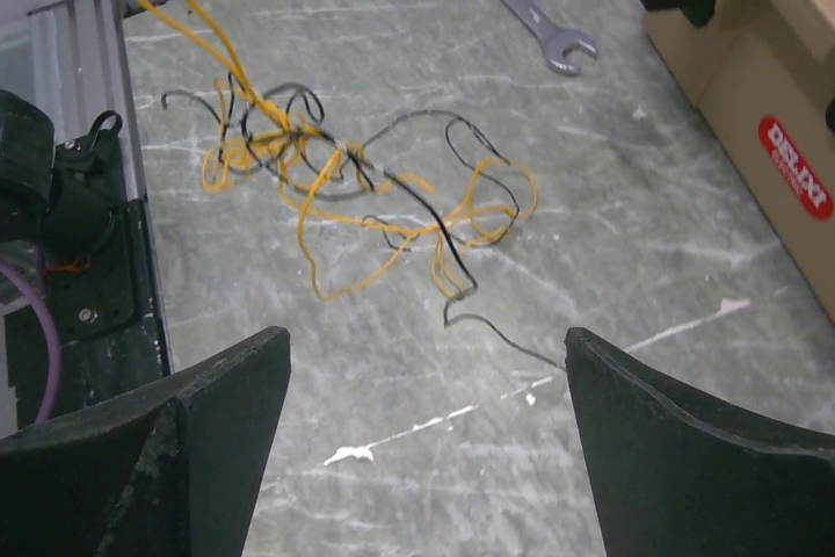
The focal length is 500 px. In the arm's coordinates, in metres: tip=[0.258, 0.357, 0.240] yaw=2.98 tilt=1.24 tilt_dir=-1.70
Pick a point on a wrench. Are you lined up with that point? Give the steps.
Wrench: at (554, 43)
Where the gripper would land if it went straight down: (471, 416)
Error right in the image ≈ 0.084 m
Error up in the image ≈ 0.325 m
Image right, in the arm's axes = (cos(yaw), sin(yaw)) = (cos(2.98), sin(2.98)) = (-0.987, 0.161)
Image up, in the arm's axes = (-sin(yaw), cos(yaw)) = (-0.161, -0.987)
Move = error right × image right + error up × image up = 0.084 × (-0.987, 0.161) + 0.325 × (-0.161, -0.987) = (-0.135, -0.307) m
Goal = tip + move = (0.258, 0.357) + (-0.135, -0.307) = (0.123, 0.050) m
Length of the move = √((-0.135)² + (-0.307)²) = 0.335 m
Lined up (within 0.02 m)? 0.335 ≥ 0.02, so no
